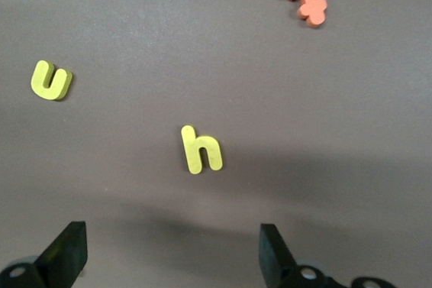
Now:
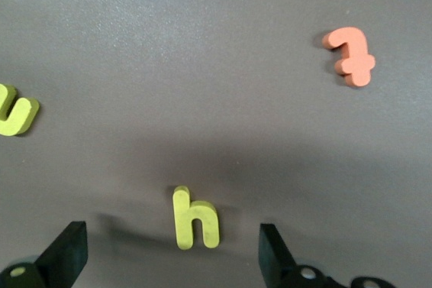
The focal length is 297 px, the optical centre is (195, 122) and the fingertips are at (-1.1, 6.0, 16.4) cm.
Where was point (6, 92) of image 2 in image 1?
[47, 66]
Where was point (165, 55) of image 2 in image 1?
[163, 23]
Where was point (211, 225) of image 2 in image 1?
[214, 151]
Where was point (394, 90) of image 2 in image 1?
[346, 24]
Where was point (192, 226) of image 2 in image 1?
[199, 154]
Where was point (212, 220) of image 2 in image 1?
[214, 146]
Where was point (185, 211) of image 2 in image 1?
[192, 142]
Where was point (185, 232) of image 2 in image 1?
[194, 160]
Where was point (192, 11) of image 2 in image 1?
out of view
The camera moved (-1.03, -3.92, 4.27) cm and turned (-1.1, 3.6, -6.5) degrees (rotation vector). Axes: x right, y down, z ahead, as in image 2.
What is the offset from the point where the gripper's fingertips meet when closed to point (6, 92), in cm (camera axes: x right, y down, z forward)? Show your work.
Match in image 1: (47, 66)
Lens distortion: small
Without the rotation = (47, 66) rotated by (1.1, -3.6, 6.5) degrees = (30, 40)
Disparity in y = 40 - 92 = -52 px
Pixels from centre = 40 - 122 = -82 px
Depth = (focal length · move down - pixels from centre · move ahead) / disparity = (297 · (-3.92) - (-82) · 4.27) / (-52) = (-1164.24 - (-350.14)) / (-52) = -814.1 / (-52) = 15.7 cm
Right of the camera = (x - centre x) · depth / focal length = (6 - 195) · 15.7 / 297 = -10.0 cm
Down from the camera = (y - centre y) · depth / focal length = (92 - 122) · 15.7 / 297 = -1.6 cm
Offset = (right, down, depth) - fingertips = (-10.0, -1.6, 15.7) - (-1.1, 6.0, 16.4) = (-8.9, -7.6, -0.7) cm
If I closed now, would that point be between the fingertips? no
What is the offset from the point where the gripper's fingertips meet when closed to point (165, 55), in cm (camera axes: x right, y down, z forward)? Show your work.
Match in image 1: (163, 23)
Lens distortion: small
Without the rotation = (163, 23) rotated by (1.1, -3.6, 6.5) degrees = (156, 12)
Disparity in y = 12 - 55 = -43 px
Pixels from centre = 12 - 122 = -110 px
Depth = (focal length · move down - pixels from centre · move ahead) / disparity = (297 · (-3.92) - (-110) · 4.27) / (-43) = (-1164.24 - (-469.7)) / (-43) = -694.54 / (-43) = 16.2 cm
Right of the camera = (x - centre x) · depth / focal length = (165 - 195) · 16.2 / 297 = -1.6 cm
Down from the camera = (y - centre y) · depth / focal length = (55 - 122) · 16.2 / 297 = -3.7 cm
Offset = (right, down, depth) - fingertips = (-1.6, -3.7, 16.2) - (-1.1, 6.0, 16.4) = (-0.5, -9.7, -0.2) cm
If I closed now, would that point be between the fingertips? no
